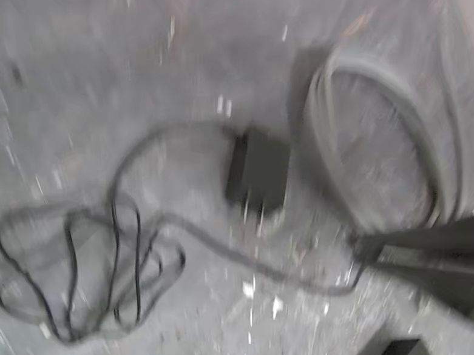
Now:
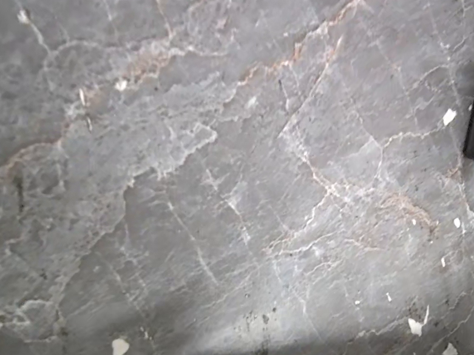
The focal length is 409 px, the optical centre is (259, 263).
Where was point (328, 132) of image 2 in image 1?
[168, 192]
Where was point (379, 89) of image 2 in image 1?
[192, 171]
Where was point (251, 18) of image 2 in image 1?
[118, 147]
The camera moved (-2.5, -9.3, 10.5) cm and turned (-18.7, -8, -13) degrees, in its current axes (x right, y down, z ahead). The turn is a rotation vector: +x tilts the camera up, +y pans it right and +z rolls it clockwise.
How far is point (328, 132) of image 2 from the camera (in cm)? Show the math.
Match in image 1: (168, 192)
Lens distortion: small, but non-square pixels can throw off triangulation
Depth ≈ 13.1 cm
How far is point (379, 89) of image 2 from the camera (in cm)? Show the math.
Match in image 1: (192, 171)
Lens distortion: small, but non-square pixels can throw off triangulation
Depth ≈ 13.7 cm
